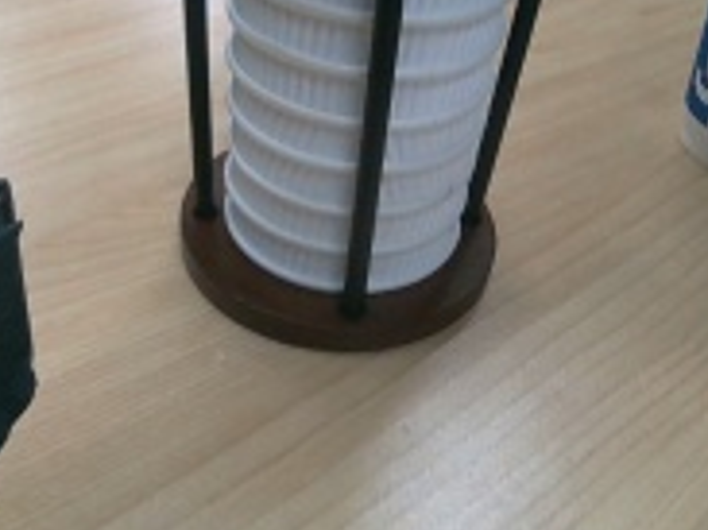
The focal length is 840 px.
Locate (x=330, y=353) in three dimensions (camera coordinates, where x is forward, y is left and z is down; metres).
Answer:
(0.256, 0.007, 0.027)

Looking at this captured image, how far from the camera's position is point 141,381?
241mm

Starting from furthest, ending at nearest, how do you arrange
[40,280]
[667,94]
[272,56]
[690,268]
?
[667,94]
[690,268]
[40,280]
[272,56]

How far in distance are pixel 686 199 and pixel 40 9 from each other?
0.310 metres

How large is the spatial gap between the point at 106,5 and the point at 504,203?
0.751 feet

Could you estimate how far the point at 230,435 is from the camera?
23.0 centimetres

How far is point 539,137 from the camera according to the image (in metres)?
0.361

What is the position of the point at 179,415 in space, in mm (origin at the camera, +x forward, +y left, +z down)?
(233, 48, 42)

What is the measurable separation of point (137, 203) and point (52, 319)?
61mm

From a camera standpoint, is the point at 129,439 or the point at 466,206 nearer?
the point at 129,439

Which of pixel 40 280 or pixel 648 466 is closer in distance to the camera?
pixel 648 466

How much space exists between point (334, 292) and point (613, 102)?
0.203 metres

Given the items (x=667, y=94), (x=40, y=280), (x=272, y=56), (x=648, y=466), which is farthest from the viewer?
(x=667, y=94)

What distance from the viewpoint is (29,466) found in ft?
0.707

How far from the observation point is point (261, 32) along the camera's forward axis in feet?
0.702

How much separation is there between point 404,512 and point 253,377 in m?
0.059

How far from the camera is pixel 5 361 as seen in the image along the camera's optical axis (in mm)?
93

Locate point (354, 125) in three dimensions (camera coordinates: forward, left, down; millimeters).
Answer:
(216, 0, -36)

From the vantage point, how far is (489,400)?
24.9 centimetres

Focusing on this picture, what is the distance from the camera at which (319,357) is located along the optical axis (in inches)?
10.03

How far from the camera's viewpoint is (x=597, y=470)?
0.235 meters

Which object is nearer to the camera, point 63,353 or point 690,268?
point 63,353

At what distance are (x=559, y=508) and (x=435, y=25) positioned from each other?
0.423ft
